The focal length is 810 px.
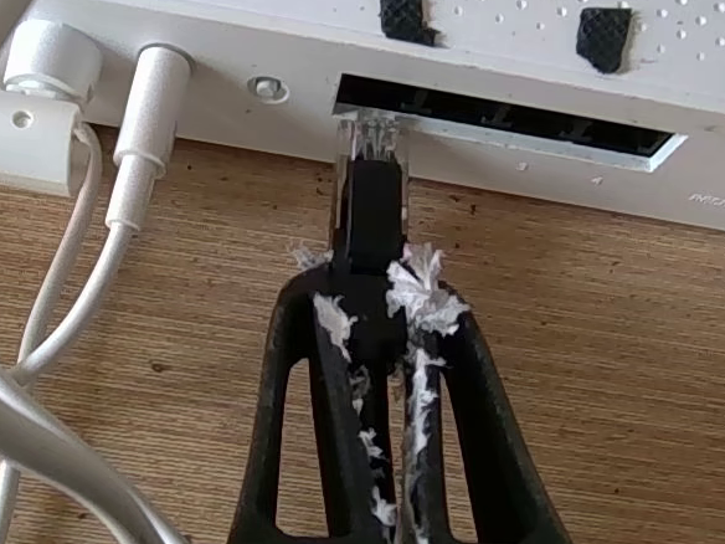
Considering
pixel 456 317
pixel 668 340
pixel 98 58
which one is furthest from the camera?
pixel 668 340

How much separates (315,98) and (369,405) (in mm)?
57

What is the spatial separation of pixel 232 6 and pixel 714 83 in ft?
0.246

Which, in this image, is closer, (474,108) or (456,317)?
(456,317)

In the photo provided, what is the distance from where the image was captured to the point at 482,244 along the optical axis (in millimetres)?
157

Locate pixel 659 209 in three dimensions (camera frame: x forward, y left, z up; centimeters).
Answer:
(15.8, -5.6, 1.2)

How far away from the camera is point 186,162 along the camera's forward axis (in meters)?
0.153

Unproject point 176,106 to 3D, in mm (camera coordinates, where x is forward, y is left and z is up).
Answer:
(129, 30, 26)

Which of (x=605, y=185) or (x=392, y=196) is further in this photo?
(x=605, y=185)

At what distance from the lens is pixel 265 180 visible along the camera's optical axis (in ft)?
0.506

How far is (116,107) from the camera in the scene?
0.142 m

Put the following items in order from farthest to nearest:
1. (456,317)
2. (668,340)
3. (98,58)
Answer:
(668,340) → (98,58) → (456,317)

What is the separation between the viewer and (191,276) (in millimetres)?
144

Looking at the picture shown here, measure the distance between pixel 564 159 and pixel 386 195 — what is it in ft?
0.133

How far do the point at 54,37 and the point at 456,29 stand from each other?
0.062 meters

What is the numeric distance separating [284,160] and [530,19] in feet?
0.170

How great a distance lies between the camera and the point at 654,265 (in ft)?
0.524

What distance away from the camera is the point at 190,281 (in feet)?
0.471

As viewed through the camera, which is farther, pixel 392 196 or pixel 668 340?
pixel 668 340

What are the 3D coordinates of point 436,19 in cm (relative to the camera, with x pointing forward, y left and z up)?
(12.7, -1.1, 3.8)

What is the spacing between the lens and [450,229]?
15.7cm

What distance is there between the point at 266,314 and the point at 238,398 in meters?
0.016

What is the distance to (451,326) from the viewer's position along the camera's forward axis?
10.8 cm
